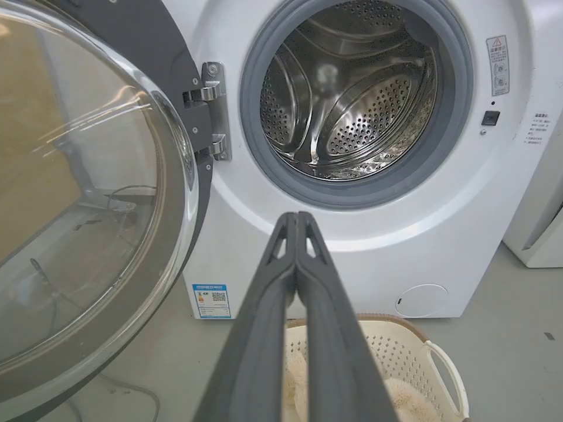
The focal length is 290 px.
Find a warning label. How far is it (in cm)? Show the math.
Position in the image: (498, 41)
Edges: (496, 37), (502, 93)
Size in the image = sqrt((502 - 496)**2 + (93 - 37)**2) = 56 px
Real size ~ 7.7 cm
Distance = focal length * real size / size in the image = 290 * 7.7 / 56 = 39.9 cm
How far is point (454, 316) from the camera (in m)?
0.645
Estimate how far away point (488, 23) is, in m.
0.355
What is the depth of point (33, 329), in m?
0.261
